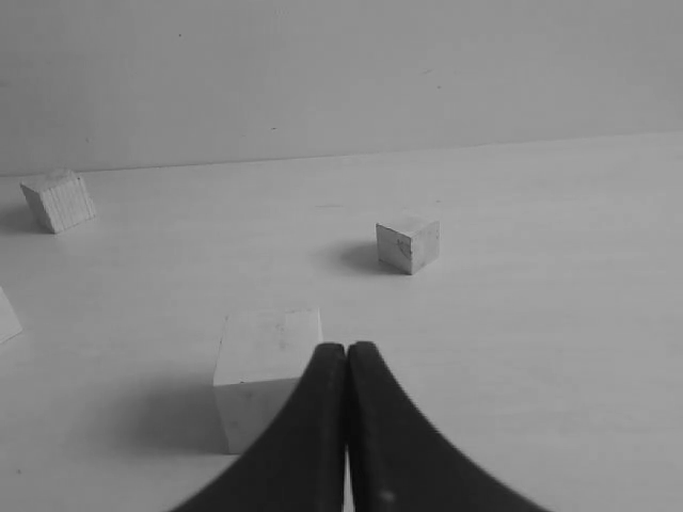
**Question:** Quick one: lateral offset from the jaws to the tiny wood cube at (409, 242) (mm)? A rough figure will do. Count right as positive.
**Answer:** 60

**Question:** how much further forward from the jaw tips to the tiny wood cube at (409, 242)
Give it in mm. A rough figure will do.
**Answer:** 308

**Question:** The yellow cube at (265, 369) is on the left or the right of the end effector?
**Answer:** left

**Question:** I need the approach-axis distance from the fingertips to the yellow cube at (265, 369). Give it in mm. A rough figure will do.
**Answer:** 150

